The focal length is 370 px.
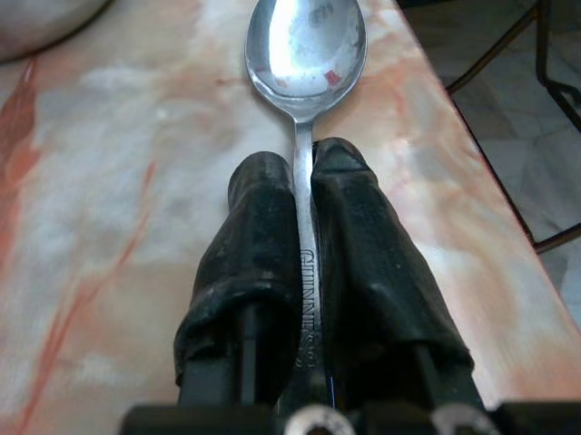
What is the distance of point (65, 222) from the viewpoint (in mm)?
110

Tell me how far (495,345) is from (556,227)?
0.895m

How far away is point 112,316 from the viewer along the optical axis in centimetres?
9.6

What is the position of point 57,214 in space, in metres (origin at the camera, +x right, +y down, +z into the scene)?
(-0.071, 0.000, 0.112)

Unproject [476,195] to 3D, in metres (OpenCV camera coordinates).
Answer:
(0.055, -0.006, 0.107)

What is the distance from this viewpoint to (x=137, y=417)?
1.96 inches

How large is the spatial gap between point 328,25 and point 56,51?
11.5 cm

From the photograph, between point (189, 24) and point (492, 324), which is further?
point (189, 24)

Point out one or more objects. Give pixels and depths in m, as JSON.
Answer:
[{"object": "shiny silver spoon", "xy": [307, 45], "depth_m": 0.134}]

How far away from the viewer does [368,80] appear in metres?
0.134

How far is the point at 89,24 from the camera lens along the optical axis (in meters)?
0.164

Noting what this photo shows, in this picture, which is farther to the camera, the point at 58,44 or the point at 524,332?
the point at 58,44

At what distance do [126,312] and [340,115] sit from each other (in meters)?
0.093

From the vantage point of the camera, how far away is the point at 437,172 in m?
0.112

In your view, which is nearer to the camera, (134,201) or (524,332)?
(524,332)

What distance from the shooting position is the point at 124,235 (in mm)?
107

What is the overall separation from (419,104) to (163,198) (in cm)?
9.0

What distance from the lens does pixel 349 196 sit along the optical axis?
0.090 meters
